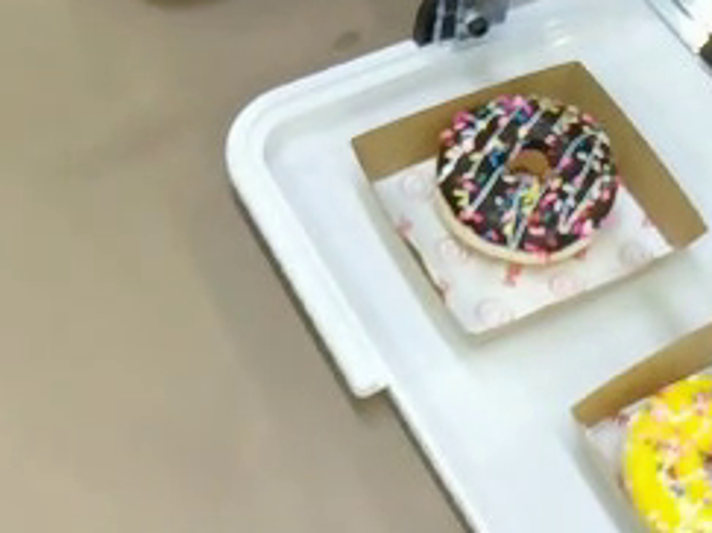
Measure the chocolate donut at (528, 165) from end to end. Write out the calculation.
True span ≈ 9.0 cm
Edge pixels: (438, 178), (616, 178)
Span in pixels = 616 - 438 = 178 px
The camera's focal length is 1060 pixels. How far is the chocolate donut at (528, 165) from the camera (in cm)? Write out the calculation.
Depth = focal length × true span / span in pixels = 1060 × 9.0 / 178 = 53.6 cm
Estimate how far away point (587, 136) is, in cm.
54.1
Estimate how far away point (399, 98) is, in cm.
57.1
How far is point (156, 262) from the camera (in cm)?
52.0
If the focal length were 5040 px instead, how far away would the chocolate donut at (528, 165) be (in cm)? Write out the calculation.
Depth = focal length × true span / span in pixels = 5040 × 9.0 / 178 = 254.8 cm
